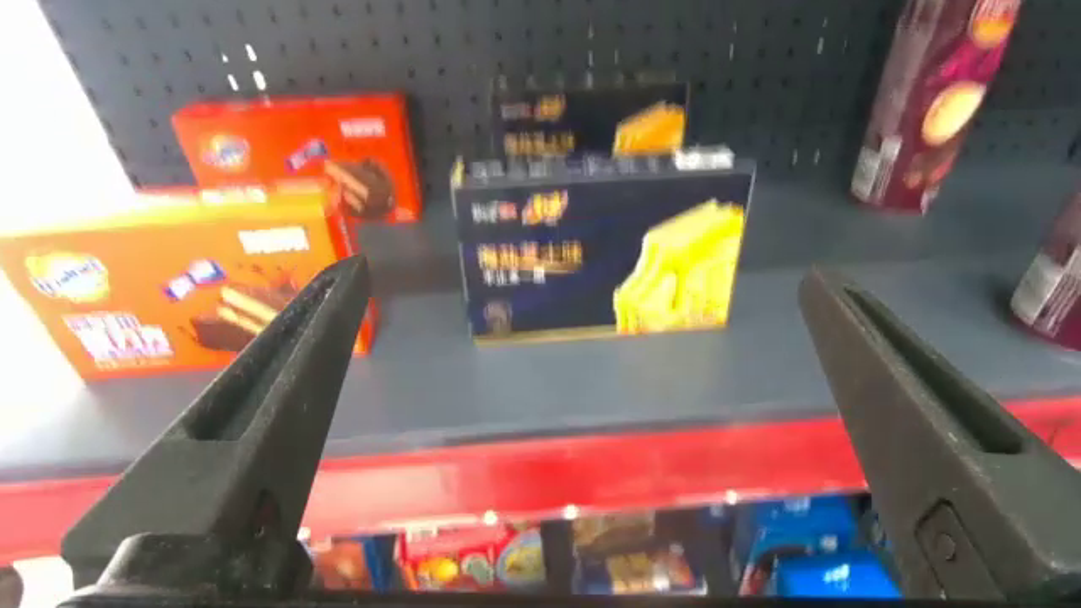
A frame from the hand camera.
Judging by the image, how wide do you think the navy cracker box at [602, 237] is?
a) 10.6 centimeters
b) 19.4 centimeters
a

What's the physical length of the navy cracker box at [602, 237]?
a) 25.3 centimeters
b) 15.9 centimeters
b

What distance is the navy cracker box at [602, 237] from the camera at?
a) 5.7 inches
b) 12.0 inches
b

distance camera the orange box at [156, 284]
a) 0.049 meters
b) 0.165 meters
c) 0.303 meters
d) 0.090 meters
c

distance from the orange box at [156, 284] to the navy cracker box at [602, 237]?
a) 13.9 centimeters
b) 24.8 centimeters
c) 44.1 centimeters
b

